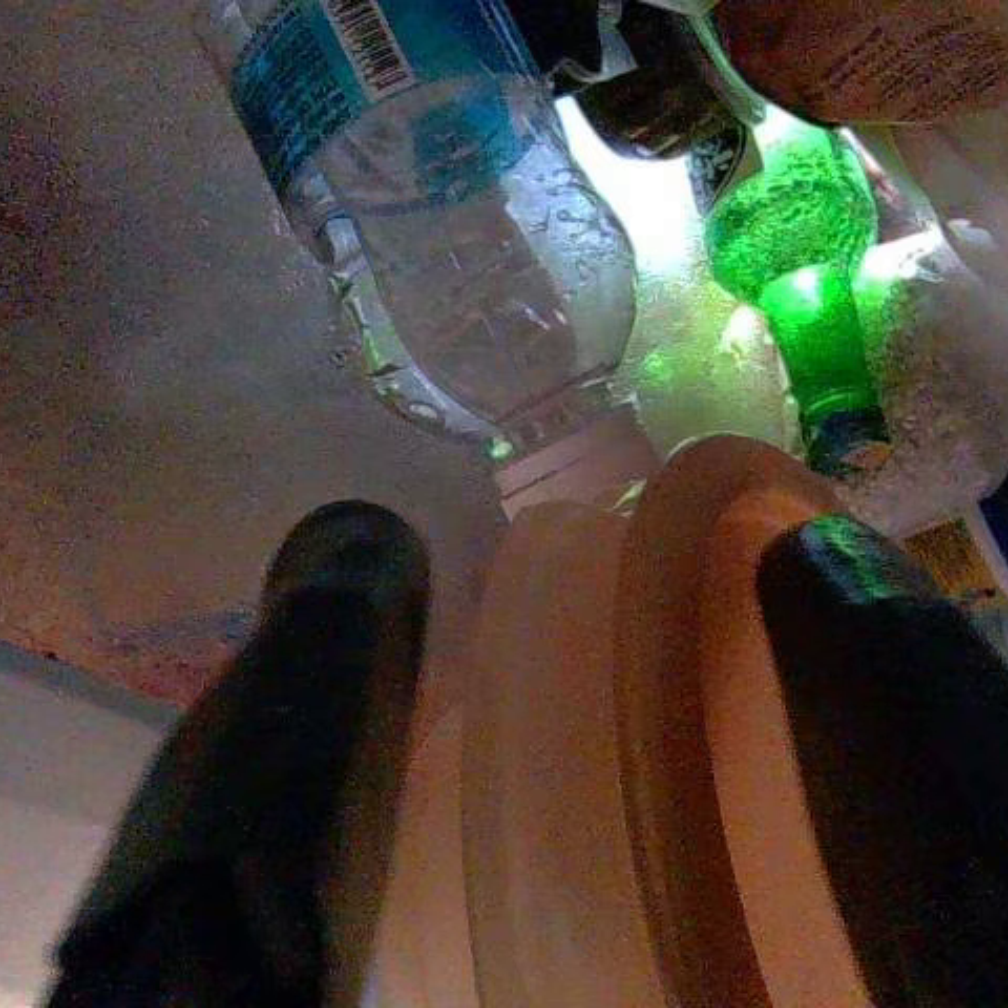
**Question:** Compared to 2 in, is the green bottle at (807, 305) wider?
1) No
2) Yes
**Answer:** 1)

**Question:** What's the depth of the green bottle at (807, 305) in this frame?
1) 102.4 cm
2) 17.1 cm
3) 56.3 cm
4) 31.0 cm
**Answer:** 4)

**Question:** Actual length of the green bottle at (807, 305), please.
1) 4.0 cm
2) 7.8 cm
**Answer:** 2)

